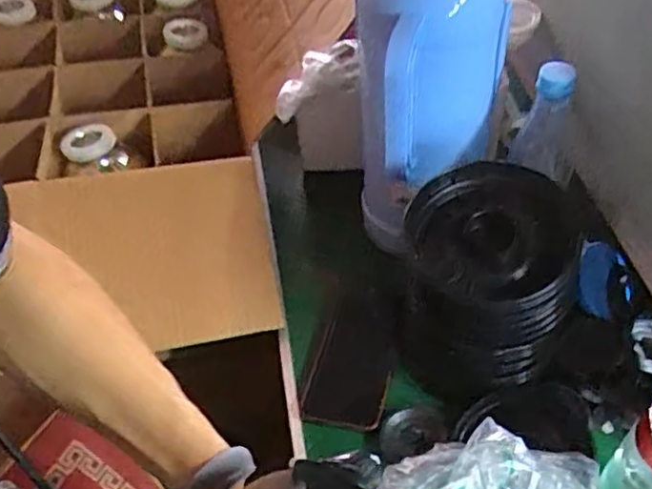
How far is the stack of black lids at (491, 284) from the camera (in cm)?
57.3
